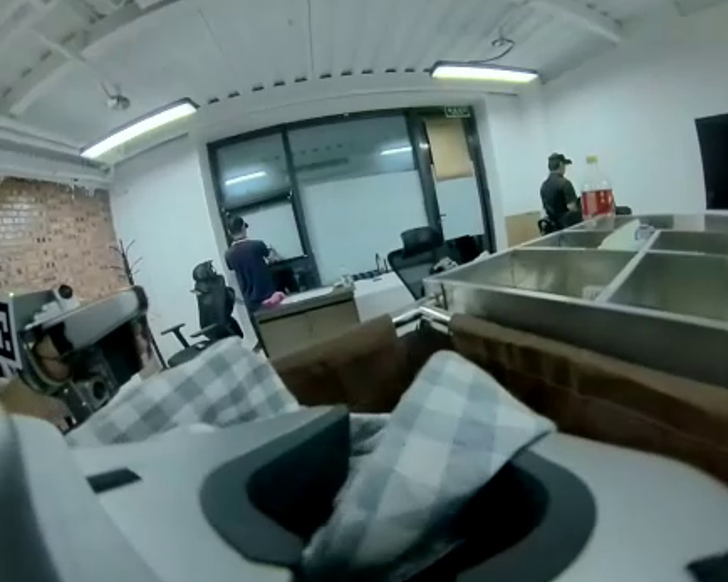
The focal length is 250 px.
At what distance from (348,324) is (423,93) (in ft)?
9.489

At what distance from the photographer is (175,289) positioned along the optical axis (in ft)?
9.001

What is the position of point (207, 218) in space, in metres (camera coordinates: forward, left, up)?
(2.664, 1.812, 0.802)

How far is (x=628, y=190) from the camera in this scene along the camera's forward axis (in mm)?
1714

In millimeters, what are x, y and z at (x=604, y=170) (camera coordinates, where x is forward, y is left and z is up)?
(1914, -2677, 1377)

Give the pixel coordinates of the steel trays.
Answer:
[655,297]

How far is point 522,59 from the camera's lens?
1.907 m

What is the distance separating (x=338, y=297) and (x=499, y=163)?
273.4 cm

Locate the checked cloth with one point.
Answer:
(428, 443)

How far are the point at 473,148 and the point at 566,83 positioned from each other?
4.972 feet

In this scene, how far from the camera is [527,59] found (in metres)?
1.891

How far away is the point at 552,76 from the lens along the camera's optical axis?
204.1 cm

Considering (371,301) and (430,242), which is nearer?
(430,242)

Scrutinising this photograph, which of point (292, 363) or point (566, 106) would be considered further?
point (566, 106)

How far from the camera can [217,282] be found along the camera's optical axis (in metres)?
2.191

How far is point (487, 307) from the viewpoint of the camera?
0.817ft

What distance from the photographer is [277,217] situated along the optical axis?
3.117 m

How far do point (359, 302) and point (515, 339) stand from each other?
7.804 ft
